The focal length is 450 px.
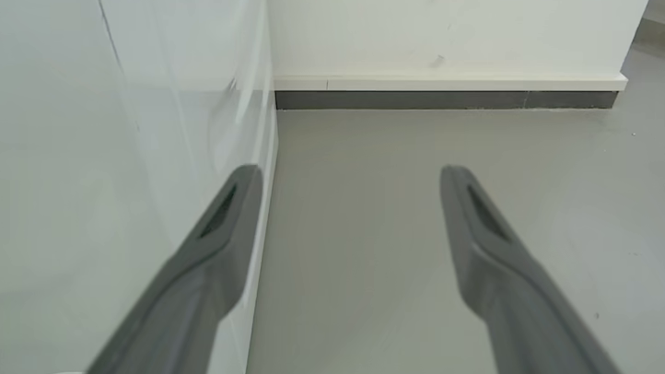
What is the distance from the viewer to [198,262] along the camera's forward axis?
0.083 m

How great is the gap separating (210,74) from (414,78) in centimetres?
58.4

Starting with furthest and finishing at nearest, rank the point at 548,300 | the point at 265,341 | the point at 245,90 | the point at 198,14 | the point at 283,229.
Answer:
1. the point at 283,229
2. the point at 265,341
3. the point at 245,90
4. the point at 198,14
5. the point at 548,300

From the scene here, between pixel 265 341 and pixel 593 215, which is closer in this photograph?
pixel 265 341

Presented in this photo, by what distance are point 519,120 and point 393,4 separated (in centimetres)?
34.7

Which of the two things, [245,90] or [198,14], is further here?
[245,90]

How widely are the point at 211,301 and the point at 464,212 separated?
0.173 feet

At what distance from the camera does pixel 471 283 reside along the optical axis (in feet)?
0.298

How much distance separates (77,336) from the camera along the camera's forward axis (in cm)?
35.0

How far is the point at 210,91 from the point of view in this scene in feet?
1.149

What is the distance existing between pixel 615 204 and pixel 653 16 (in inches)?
29.86

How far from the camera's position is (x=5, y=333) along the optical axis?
0.346 meters

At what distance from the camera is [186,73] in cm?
29.1

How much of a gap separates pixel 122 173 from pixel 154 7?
88mm

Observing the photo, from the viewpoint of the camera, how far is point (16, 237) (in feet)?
0.881

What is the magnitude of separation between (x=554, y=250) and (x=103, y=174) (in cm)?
62.2

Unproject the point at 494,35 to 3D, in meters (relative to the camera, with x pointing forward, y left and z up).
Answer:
(0.811, -0.297, 0.280)

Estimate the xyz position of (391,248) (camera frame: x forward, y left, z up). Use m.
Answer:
(0.666, -0.086, -0.087)

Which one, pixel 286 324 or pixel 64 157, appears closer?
pixel 64 157

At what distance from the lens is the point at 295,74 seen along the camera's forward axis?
34.25 inches

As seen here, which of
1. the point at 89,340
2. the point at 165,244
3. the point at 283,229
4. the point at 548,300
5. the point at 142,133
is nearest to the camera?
the point at 548,300

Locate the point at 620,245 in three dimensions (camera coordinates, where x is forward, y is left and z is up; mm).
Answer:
(667, -427, -87)

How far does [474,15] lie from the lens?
2.580 feet
